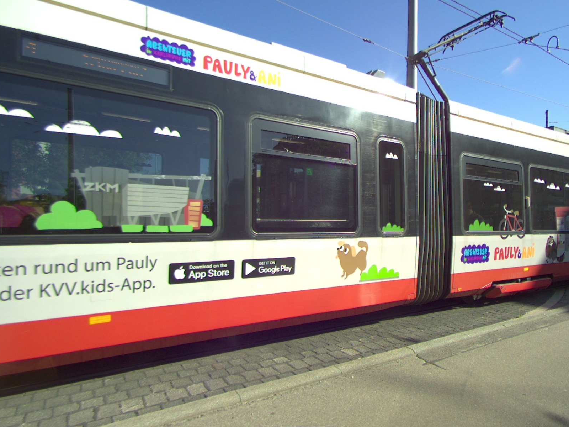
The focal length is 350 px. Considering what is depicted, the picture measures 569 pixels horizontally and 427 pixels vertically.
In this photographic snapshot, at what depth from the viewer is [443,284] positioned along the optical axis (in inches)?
211

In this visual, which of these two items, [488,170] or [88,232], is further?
[488,170]

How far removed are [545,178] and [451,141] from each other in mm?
3046

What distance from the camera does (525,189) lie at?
246 inches

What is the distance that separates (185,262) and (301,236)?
1.29 m

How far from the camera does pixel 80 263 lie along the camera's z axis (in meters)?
2.91

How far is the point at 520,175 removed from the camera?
20.7 feet

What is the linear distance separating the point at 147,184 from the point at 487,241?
208 inches

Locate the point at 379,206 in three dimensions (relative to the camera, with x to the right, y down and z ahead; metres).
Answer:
(1.22, -0.09, 4.42)

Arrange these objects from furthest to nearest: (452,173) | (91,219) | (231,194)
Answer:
(452,173)
(231,194)
(91,219)

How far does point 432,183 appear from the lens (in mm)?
5176

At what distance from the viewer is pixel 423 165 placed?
16.6 feet

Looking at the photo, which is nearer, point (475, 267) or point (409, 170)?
point (409, 170)

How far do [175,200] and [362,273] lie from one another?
241cm

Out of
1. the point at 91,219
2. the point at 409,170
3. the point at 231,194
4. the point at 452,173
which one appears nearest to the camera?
the point at 91,219

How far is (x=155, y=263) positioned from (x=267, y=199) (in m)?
1.25

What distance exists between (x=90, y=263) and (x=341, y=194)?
498 cm

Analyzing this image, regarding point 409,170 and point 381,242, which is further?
point 409,170

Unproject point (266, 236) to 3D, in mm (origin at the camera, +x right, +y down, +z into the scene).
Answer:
(-186, 234, 3673)

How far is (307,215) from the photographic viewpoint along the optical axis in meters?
6.60

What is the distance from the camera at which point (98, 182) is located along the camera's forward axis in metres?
3.05

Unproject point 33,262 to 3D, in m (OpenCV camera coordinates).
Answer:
(-1.88, 0.35, 2.76)

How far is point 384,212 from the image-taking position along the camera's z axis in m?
4.48
